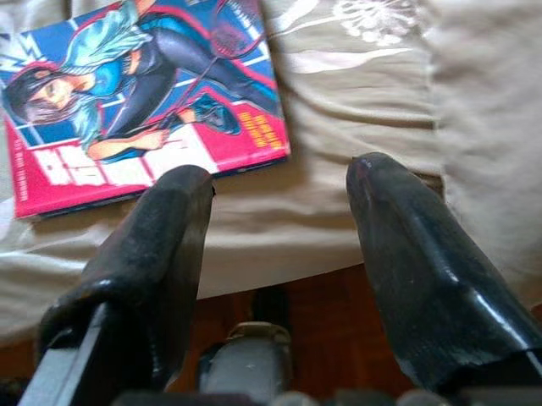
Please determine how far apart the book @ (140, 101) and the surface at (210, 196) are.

7.1 inches

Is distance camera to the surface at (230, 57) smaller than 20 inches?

Yes

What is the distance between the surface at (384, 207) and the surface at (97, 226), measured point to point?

9.4 inches

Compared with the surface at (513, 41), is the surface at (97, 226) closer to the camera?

No

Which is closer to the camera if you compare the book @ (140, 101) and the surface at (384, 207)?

The surface at (384, 207)

